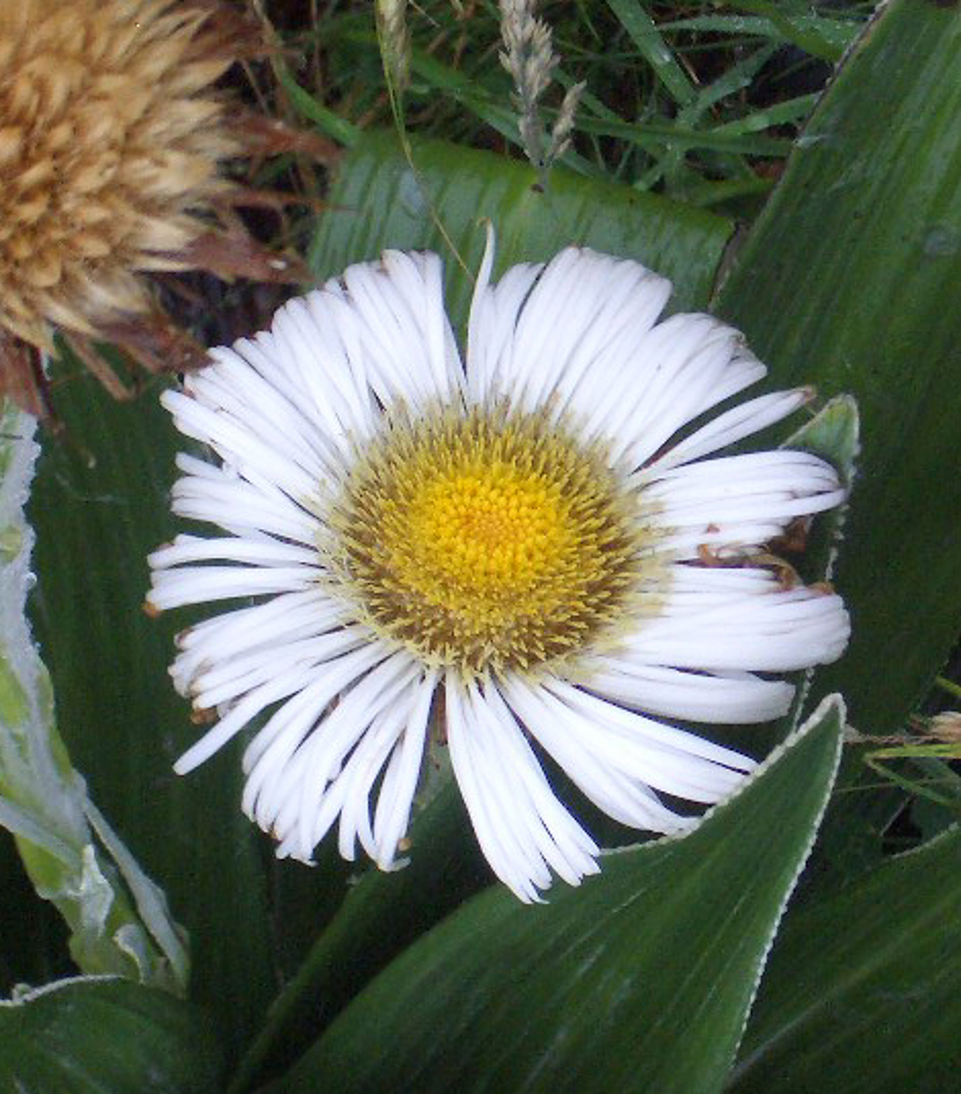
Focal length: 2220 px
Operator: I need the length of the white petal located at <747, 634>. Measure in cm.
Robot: 1.7 cm
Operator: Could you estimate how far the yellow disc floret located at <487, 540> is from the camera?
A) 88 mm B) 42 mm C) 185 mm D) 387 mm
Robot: C
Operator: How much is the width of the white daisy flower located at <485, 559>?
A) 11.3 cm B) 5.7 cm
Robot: B
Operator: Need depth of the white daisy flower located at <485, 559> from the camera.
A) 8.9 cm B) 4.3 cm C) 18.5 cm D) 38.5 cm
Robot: C
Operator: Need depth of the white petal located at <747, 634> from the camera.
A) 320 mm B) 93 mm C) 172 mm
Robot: C
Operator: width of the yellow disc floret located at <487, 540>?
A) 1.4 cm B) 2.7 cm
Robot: B
